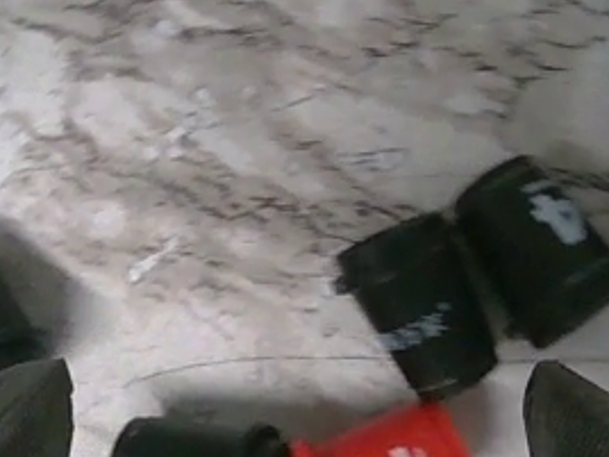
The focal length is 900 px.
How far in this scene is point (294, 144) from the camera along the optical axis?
25.6 cm

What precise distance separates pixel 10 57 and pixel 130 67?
38 mm

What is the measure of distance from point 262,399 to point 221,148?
7.2 centimetres

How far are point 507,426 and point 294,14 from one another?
0.427ft

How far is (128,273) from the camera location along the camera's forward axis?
260mm

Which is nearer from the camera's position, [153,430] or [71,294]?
[153,430]

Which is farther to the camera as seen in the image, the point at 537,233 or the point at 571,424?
the point at 537,233

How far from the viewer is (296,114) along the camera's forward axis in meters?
0.257

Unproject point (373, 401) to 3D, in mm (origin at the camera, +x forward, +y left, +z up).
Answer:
(246, -19, -48)

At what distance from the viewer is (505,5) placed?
0.251 metres

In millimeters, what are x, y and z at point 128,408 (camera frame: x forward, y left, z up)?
(256, 51, -52)

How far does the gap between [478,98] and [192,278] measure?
95 mm

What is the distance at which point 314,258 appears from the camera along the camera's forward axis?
25.2 centimetres

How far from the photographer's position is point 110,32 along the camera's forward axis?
26.8 cm

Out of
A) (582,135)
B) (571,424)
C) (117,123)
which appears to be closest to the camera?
(571,424)

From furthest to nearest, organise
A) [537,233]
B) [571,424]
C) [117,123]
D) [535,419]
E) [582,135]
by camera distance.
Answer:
1. [117,123]
2. [582,135]
3. [537,233]
4. [535,419]
5. [571,424]

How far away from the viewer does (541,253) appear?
0.699ft

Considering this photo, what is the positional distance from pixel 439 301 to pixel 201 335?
7.5 cm

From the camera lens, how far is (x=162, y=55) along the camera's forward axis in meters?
0.265

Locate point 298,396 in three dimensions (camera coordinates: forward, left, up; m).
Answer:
(0.249, 0.002, -0.047)

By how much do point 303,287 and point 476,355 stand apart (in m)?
0.056

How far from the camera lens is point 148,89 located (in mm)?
264
